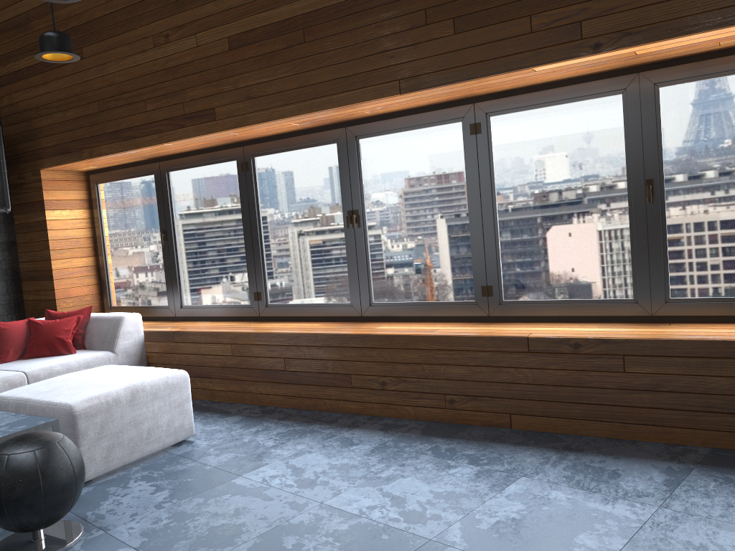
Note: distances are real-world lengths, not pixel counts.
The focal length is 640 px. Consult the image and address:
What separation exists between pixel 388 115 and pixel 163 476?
104 inches

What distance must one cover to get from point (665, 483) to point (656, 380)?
597 mm

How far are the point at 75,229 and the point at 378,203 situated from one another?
3131mm

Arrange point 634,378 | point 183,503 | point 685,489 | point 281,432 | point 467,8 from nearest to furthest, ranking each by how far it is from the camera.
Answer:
point 685,489 < point 183,503 < point 634,378 < point 467,8 < point 281,432

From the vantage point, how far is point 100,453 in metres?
3.31

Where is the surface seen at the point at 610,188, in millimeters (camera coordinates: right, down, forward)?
(1386, -490, 3632)

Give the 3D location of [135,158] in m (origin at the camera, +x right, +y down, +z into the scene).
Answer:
(-1.98, -0.98, 5.43)

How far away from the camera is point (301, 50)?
4.06 meters

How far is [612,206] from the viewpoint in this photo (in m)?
3.64

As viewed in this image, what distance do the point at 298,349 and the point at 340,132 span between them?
155 centimetres

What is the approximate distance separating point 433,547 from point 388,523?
27 cm

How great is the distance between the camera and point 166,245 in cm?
554

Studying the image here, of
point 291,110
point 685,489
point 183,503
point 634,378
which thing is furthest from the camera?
point 291,110

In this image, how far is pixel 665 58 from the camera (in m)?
3.36

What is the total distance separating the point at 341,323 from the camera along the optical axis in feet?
15.0

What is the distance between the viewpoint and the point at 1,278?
18.9ft

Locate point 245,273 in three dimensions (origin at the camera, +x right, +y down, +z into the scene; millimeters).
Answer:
(-979, -4, 5122)

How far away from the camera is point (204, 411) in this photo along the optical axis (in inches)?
178

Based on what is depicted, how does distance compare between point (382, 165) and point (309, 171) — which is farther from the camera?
point (309, 171)

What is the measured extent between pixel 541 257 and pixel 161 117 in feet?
9.69

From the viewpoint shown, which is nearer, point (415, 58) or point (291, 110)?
point (415, 58)

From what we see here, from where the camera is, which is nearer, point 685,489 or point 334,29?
point 685,489

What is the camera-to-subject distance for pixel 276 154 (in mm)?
4836
